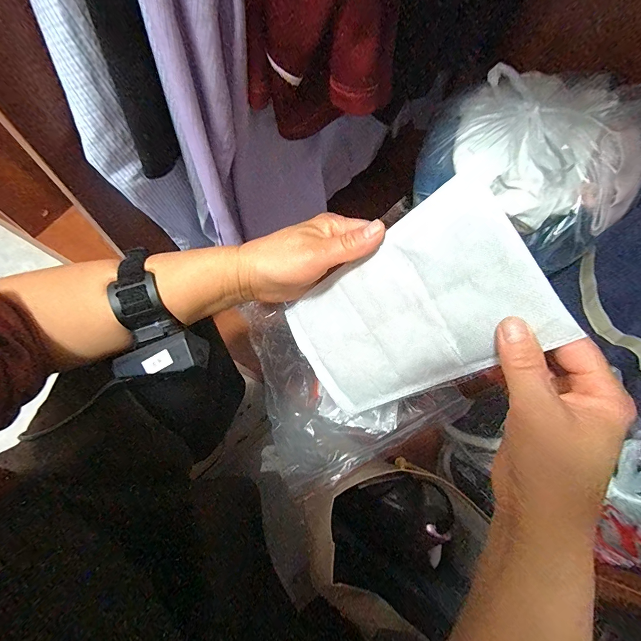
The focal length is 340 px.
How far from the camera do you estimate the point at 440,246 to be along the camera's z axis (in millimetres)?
216

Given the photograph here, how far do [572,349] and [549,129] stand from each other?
15.66 inches

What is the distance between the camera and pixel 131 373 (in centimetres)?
26.4

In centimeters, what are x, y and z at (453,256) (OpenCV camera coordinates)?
(8.3, -3.9, 21.2)

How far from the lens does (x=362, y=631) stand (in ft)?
0.93

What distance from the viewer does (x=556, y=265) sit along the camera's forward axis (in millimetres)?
505

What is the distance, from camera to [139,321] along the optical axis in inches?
10.27

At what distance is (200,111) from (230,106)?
0.083 feet

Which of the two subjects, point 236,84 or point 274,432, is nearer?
point 236,84

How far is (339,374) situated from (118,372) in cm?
17.8

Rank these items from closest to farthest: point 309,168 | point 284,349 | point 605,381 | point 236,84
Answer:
1. point 605,381
2. point 236,84
3. point 309,168
4. point 284,349

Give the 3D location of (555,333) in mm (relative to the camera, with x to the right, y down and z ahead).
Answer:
(133, 8, 193)

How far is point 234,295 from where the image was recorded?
268mm

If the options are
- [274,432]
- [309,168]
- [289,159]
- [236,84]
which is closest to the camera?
[236,84]

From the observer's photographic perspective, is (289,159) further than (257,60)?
Yes

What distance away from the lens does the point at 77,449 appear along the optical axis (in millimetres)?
335

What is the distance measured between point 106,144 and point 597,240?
60.2cm

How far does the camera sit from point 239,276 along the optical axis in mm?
252

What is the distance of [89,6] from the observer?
0.22m

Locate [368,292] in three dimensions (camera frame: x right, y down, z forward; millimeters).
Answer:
(37, -21, 261)

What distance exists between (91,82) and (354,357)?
11.32 inches

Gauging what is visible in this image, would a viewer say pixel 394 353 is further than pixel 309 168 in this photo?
No

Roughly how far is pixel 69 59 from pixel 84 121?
0.142 feet
